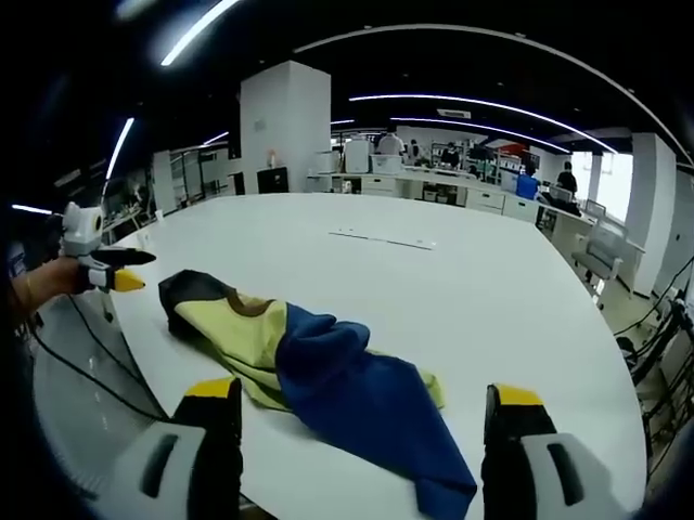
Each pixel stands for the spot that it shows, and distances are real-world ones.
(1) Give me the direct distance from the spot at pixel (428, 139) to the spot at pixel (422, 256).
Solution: 6.89 m
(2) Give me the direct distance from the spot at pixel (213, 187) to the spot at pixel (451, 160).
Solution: 6.57 m
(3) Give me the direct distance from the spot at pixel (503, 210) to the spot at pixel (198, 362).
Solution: 2.54 m
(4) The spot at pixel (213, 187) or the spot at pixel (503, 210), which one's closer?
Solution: the spot at pixel (503, 210)
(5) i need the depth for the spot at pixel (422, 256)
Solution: 0.51 m
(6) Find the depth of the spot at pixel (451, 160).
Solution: 4.97 m
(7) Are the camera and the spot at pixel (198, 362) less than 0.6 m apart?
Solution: yep
